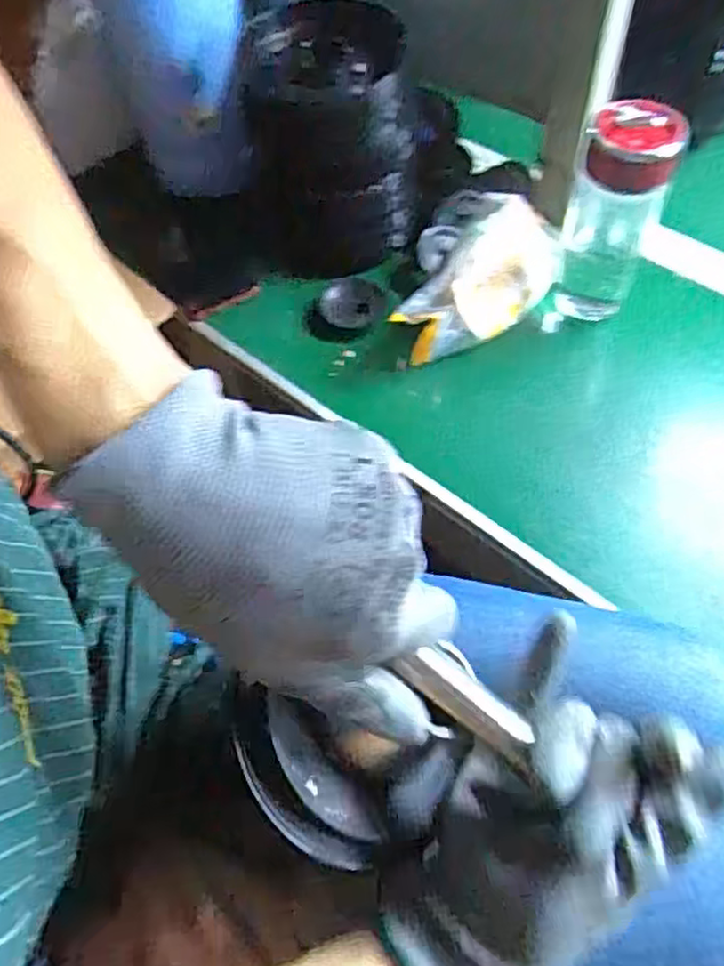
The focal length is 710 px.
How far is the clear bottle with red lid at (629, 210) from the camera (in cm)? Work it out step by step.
Edges: (651, 100), (572, 319)
Real size ~ 19.5 cm
Size in the image = sqrt((651 - 572)**2 + (319 - 100)**2) = 233 px
Distance = focal length * real size / size in the image = 710 * 19.5 / 233 = 59.4 cm
